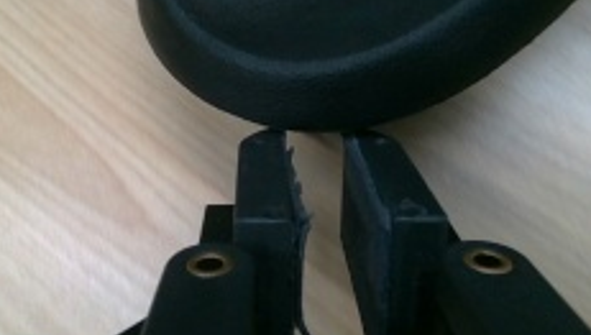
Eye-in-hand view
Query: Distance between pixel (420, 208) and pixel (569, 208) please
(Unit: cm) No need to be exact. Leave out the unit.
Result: 6
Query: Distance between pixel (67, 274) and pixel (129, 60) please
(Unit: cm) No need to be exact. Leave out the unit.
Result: 5
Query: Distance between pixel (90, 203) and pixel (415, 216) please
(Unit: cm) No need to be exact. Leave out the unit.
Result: 9
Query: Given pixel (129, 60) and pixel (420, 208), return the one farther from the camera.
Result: pixel (129, 60)
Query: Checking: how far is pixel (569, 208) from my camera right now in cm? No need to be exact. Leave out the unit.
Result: 12
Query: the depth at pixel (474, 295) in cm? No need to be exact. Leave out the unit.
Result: 6
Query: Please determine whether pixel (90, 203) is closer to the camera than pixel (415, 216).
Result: Nope
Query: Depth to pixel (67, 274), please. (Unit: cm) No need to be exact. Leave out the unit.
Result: 13
